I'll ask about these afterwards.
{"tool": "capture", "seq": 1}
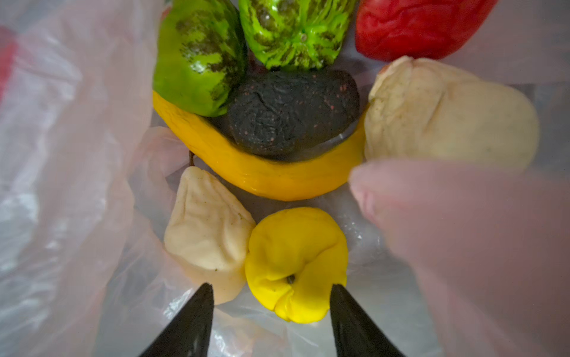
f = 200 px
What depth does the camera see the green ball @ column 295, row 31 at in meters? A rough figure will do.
0.11 m from the camera.
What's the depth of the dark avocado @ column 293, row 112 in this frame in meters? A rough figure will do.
The depth is 0.12 m.
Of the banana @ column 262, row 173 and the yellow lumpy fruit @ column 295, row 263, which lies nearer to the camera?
The yellow lumpy fruit is closest.
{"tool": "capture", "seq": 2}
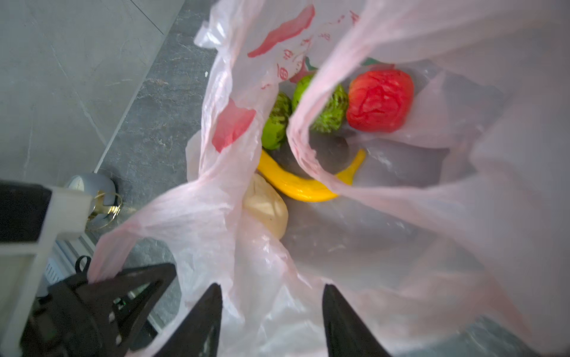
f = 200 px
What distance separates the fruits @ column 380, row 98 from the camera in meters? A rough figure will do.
0.21 m, roughly.
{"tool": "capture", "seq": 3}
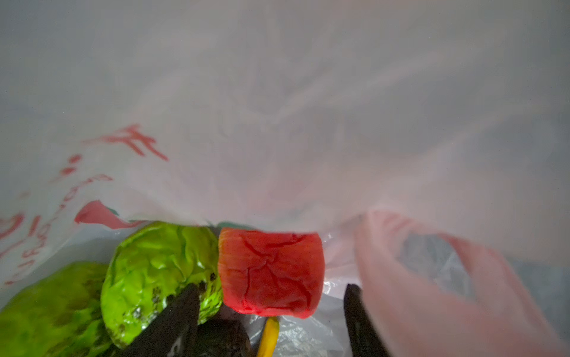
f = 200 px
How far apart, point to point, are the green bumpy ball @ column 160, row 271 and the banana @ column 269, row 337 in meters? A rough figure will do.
0.10 m or so.
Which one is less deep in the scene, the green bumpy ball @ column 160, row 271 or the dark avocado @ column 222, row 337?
That's the green bumpy ball.
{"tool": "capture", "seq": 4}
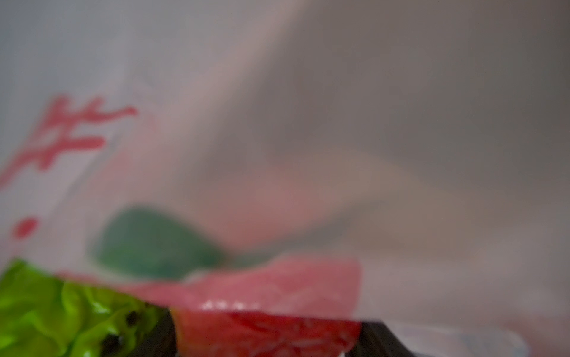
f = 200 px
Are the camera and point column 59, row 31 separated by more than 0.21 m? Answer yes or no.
no
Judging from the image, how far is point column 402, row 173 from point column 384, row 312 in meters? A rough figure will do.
Roughly 0.07 m.
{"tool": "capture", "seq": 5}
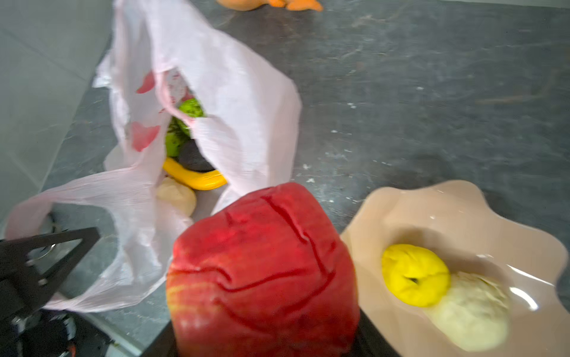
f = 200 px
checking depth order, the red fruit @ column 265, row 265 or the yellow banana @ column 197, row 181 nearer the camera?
Looks like the red fruit.
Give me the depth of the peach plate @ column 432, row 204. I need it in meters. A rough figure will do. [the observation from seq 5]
It's 0.26 m away.
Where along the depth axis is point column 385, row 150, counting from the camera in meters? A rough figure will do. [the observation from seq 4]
Close to 0.12 m.
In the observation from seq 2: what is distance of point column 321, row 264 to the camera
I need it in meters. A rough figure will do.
Approximately 0.26 m.
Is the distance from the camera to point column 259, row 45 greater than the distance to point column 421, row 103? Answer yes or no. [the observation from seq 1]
yes
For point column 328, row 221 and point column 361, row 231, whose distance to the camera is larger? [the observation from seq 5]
Point column 361, row 231, I'd say.
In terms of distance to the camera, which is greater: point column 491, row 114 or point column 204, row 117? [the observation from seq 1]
It's point column 204, row 117.
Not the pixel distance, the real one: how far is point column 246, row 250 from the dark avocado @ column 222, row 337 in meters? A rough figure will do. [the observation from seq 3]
0.07 m or so.
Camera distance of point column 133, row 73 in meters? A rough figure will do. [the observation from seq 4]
About 0.12 m.
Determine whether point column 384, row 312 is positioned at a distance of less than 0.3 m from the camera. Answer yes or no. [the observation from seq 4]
yes
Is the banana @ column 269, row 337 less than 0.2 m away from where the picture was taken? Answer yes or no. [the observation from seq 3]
yes
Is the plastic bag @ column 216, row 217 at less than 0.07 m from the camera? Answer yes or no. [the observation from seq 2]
no
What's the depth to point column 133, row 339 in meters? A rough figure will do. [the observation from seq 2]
Point column 133, row 339 sits about 0.17 m away.
